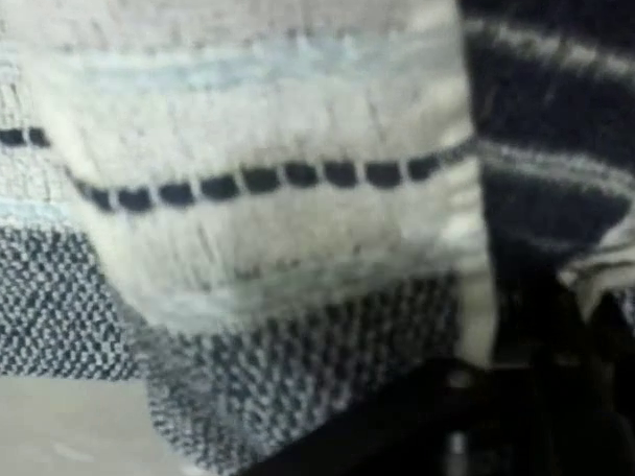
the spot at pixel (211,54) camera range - 4.6 in
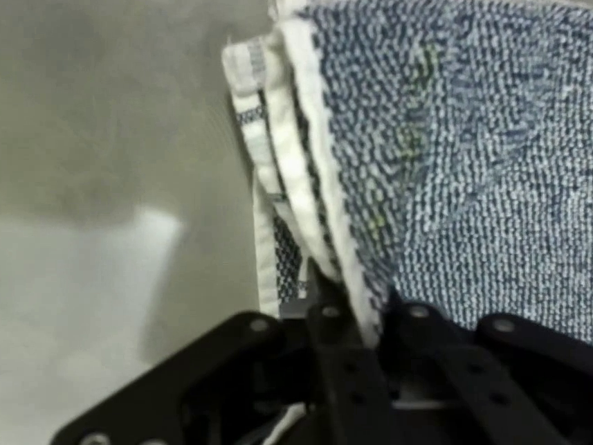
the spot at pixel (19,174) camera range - 5.7 in
